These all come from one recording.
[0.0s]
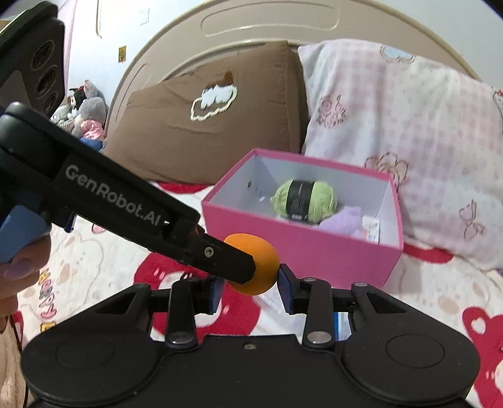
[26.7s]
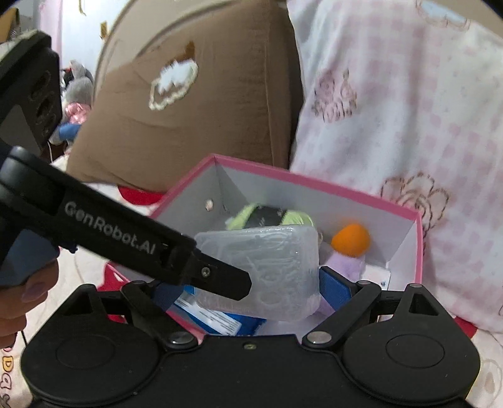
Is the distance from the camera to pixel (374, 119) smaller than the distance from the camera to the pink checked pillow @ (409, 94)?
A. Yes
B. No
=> B
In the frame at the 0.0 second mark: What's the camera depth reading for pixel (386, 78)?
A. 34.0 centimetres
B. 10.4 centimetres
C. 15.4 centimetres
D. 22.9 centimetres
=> A
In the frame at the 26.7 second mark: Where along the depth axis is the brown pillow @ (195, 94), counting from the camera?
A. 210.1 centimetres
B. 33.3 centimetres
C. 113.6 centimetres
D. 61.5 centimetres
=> B
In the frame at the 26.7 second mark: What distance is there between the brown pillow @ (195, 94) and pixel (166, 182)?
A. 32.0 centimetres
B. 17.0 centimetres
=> B
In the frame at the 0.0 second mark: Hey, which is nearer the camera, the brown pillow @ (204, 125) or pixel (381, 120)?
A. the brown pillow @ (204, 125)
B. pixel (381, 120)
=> B
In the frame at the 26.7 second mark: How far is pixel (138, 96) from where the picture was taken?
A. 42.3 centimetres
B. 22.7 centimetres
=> A
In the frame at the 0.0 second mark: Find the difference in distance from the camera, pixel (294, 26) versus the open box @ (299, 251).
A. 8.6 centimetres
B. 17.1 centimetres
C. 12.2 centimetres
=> C
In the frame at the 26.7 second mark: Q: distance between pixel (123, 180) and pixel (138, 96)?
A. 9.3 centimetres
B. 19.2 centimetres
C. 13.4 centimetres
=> B
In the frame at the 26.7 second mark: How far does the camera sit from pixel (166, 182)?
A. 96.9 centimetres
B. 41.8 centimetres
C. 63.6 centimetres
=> B
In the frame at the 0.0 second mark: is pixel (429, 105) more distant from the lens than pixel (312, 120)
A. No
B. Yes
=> A
